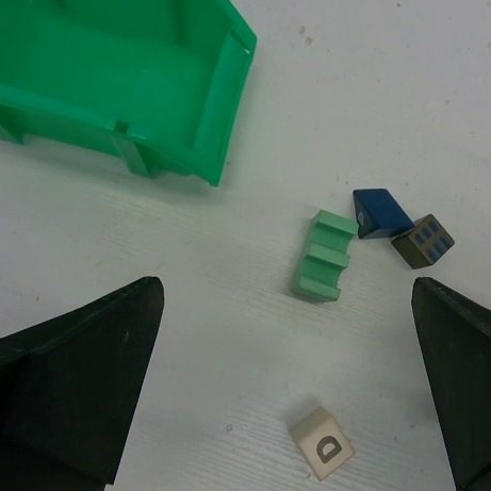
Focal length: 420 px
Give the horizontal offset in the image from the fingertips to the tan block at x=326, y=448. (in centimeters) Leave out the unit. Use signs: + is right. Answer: +2.1
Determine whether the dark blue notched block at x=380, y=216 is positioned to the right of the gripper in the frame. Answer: Yes.
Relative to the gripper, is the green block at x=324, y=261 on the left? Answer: No.
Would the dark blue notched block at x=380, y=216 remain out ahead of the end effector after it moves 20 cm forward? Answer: No.
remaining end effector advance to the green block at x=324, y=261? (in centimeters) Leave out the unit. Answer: 10.3
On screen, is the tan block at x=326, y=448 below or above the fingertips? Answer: Below.
